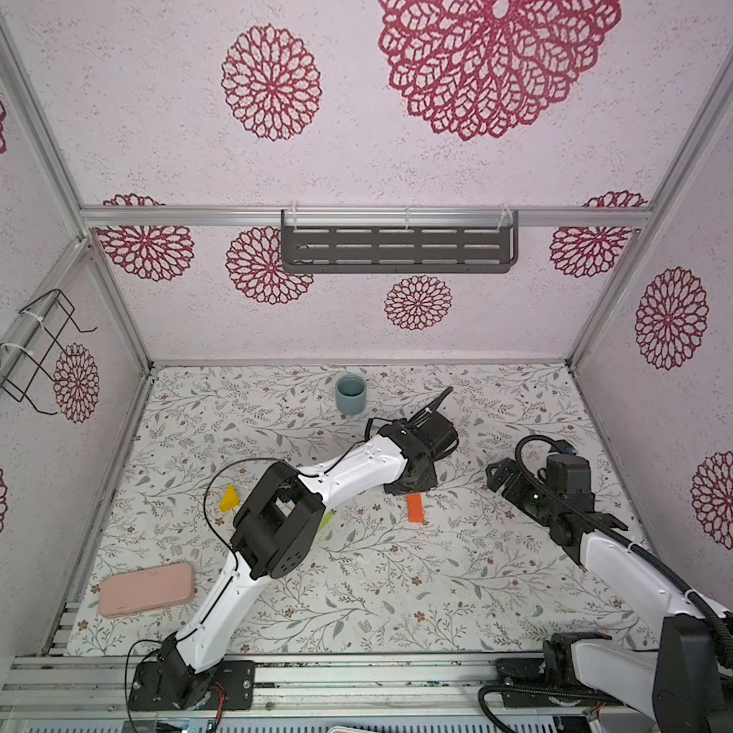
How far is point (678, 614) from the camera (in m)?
0.453
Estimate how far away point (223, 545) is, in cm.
57.2
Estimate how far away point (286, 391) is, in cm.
117.8
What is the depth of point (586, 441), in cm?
108.1
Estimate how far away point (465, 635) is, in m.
0.810
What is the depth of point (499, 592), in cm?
85.6
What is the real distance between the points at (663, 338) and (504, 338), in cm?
36.6
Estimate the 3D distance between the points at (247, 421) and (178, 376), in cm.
25.7
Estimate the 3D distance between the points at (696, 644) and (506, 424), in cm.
72.1
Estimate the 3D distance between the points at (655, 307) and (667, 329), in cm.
6.1
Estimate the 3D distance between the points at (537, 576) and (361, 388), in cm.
54.4
